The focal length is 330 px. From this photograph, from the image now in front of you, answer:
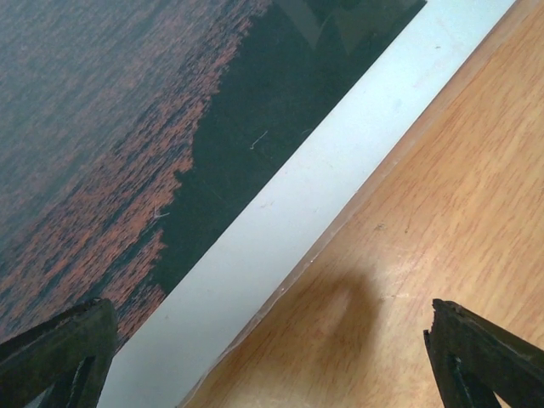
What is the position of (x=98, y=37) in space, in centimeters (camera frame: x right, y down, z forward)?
(-7.6, -7.3, 14.5)

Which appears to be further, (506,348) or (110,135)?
(110,135)

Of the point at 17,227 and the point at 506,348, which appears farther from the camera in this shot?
the point at 17,227

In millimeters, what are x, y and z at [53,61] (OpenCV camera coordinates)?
(-94, -62, 143)

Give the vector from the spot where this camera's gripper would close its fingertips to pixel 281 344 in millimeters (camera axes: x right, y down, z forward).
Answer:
(4, 16, 21)

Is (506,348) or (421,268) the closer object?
(506,348)

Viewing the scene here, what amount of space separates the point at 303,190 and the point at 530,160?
93mm

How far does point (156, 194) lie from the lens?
0.139 metres

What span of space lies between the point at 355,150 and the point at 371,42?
57 millimetres

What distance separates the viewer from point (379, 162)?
12.6 cm

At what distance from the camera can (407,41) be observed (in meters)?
0.130

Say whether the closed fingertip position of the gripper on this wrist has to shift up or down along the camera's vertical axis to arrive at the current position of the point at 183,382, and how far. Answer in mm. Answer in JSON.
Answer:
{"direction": "down", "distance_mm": 26}

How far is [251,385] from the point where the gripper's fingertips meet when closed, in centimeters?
3.5

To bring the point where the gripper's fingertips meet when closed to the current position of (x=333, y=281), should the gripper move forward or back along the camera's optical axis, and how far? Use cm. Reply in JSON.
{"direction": "forward", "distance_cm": 2.4}

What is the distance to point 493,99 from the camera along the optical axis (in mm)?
132

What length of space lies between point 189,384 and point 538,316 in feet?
0.426

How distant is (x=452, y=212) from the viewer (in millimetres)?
126

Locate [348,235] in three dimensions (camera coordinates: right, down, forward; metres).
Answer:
(0.029, 0.012, 0.122)

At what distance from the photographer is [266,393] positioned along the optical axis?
0.114m

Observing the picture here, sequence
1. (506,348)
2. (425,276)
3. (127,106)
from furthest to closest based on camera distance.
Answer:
(127,106), (425,276), (506,348)

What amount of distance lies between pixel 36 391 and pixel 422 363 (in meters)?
0.117

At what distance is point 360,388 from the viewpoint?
117 millimetres

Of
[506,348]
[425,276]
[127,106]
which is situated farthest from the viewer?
[127,106]

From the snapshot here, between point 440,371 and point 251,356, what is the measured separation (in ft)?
0.194

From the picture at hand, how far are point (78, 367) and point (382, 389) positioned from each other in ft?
0.322

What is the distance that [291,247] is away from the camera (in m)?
0.119

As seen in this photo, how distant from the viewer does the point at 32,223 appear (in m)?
0.136
